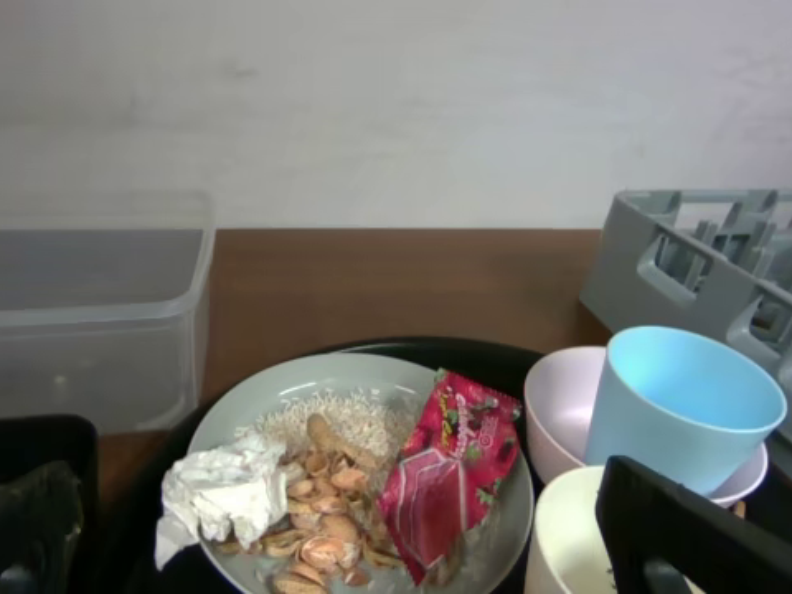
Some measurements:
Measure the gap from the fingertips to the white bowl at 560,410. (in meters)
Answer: 0.275 m.
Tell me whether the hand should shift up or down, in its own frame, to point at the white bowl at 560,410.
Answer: Down.
